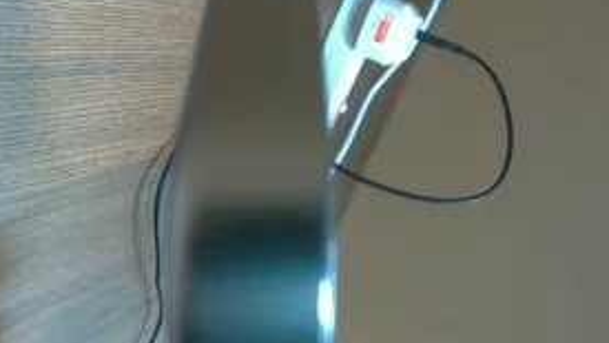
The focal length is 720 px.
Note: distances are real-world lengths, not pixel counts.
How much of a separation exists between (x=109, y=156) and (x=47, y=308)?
8.7 cm

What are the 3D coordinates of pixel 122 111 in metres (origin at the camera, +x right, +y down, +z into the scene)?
(-0.086, -0.028, 0.335)

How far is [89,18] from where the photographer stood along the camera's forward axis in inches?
10.85

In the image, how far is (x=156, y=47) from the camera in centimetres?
33.4

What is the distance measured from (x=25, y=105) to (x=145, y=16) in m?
0.073

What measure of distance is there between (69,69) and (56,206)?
74 mm

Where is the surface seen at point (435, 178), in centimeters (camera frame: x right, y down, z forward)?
(17.4, 0.7, 98.0)

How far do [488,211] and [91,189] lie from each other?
0.711 meters

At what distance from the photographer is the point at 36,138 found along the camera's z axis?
0.283 metres

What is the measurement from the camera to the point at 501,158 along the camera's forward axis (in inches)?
37.33

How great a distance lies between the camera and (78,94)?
0.295 metres

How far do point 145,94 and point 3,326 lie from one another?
128 mm

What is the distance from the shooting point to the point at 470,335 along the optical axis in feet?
3.290

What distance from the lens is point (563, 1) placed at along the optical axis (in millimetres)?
891

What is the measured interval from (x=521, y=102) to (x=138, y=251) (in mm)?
637

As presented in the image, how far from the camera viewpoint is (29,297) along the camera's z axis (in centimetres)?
34.0

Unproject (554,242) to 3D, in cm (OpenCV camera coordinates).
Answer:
(31.9, 8.9, 94.6)

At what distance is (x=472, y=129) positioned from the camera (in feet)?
3.131
